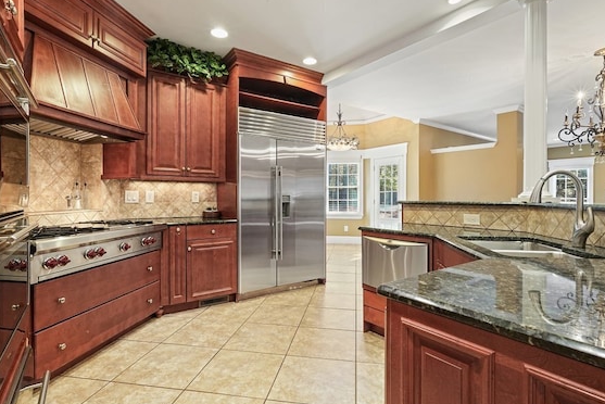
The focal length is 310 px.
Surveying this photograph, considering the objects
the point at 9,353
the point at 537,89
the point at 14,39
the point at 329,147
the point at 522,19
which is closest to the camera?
the point at 9,353

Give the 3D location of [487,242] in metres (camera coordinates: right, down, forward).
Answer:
(1.17, 0.26, 1.99)

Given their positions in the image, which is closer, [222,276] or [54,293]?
[54,293]

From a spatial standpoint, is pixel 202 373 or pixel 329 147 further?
pixel 329 147

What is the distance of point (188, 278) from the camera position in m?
2.98

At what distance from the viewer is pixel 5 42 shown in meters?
1.06

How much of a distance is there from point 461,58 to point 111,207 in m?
4.11

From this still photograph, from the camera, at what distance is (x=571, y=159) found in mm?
8001

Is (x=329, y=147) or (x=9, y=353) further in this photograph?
(x=329, y=147)

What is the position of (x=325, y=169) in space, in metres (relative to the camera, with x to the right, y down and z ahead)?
(0.28, -0.40, 3.88)

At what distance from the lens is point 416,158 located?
20.9 ft

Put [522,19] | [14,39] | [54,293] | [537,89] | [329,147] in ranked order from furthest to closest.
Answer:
[329,147], [522,19], [537,89], [54,293], [14,39]

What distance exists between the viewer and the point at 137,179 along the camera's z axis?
9.90ft

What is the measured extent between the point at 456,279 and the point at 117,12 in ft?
10.2

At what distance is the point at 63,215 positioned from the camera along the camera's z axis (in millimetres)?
2612

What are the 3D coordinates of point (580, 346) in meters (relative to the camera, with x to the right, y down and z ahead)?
(0.50, 0.26, 0.56)

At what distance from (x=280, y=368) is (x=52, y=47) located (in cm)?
271

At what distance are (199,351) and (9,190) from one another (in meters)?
1.62

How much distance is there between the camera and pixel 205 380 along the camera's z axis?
189cm

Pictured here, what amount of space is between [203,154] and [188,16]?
4.18 ft

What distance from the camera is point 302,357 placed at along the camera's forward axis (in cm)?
217

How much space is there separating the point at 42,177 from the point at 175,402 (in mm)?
2049

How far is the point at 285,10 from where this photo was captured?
2.57 m
